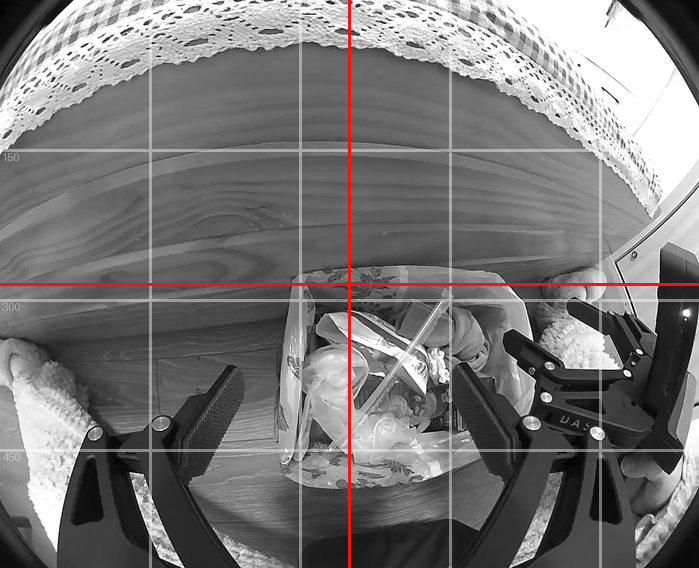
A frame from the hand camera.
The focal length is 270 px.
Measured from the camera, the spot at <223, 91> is 9 centimetres away.
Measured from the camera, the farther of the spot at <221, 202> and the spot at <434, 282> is the spot at <434, 282>.
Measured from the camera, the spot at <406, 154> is 15 centimetres away.
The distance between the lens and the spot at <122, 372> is 34 centimetres.
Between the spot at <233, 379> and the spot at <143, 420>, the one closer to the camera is the spot at <233, 379>.
